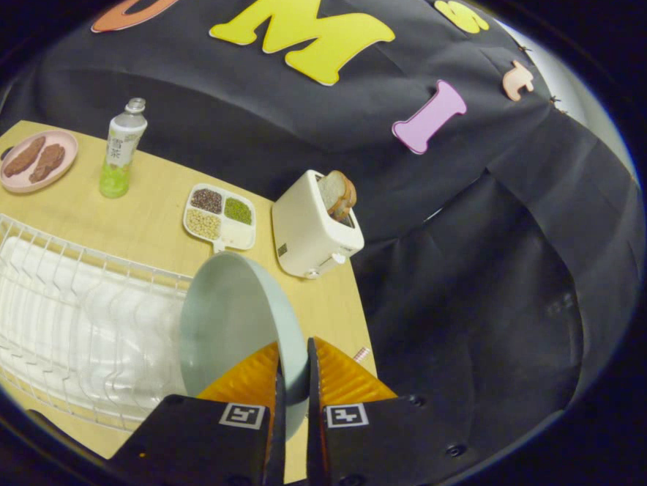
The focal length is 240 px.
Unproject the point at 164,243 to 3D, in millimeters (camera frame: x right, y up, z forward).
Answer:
(-274, 0, 342)

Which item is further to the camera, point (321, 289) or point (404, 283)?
point (404, 283)

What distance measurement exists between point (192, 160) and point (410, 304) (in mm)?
938

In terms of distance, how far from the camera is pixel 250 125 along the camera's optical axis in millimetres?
479

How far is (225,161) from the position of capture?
1.785ft

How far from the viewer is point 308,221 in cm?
44.0

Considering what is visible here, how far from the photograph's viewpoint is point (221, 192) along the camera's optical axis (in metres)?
0.504

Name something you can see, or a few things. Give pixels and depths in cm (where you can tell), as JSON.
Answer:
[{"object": "wooden table", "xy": [146, 221], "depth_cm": 33.9}, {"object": "white toaster", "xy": [313, 232], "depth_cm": 42.4}, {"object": "white wire dish rack", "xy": [73, 323]}, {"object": "pale grey-green plate", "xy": [234, 319]}]

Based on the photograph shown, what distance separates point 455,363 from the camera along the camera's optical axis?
626 mm

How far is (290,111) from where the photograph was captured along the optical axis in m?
0.476

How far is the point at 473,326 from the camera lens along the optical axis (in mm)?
650

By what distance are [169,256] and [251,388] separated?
344mm

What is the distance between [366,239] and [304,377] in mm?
880

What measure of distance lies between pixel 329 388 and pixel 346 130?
626 millimetres

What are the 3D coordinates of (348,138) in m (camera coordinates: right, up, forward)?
(0.072, 0.320, 0.576)

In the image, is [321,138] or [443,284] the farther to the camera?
[443,284]

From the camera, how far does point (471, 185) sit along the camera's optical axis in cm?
80.7

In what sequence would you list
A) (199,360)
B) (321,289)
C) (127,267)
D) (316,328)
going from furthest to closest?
(321,289) > (316,328) > (127,267) > (199,360)
